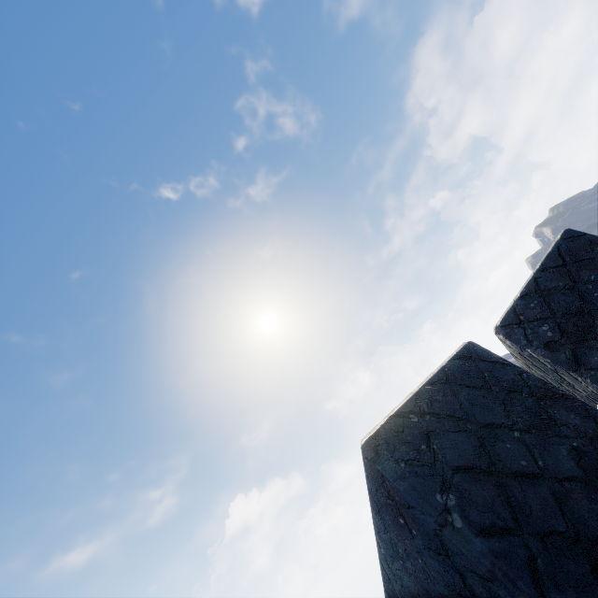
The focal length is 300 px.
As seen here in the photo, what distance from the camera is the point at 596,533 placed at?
4.16 feet

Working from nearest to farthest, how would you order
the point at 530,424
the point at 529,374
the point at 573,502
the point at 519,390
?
1. the point at 573,502
2. the point at 530,424
3. the point at 519,390
4. the point at 529,374

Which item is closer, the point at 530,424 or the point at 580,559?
the point at 580,559

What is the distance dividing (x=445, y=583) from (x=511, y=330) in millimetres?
2444

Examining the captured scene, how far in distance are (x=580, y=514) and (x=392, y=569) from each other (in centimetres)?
97

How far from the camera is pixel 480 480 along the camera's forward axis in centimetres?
141

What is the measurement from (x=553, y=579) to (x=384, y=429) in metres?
0.78

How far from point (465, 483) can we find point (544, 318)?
2.35 m

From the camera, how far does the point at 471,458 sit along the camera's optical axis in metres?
1.50

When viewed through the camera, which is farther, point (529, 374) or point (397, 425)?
point (529, 374)

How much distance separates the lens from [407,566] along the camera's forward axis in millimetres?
1542

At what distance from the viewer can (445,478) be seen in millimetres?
1405

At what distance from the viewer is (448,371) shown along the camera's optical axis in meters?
1.99

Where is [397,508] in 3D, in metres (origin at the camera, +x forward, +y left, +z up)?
(1.45, -0.48, -1.02)

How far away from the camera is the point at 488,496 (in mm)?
1355

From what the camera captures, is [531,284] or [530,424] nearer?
[530,424]

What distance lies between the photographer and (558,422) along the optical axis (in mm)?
1719

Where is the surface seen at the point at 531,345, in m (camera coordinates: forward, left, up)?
(2.91, -2.26, -0.45)

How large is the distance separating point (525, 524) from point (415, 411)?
24.2 inches

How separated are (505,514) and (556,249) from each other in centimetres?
291

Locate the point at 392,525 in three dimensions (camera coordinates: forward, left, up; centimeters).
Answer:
(153, -48, -116)

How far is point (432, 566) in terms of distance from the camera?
139 cm

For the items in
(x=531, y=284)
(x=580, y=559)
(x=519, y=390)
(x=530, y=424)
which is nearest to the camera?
(x=580, y=559)
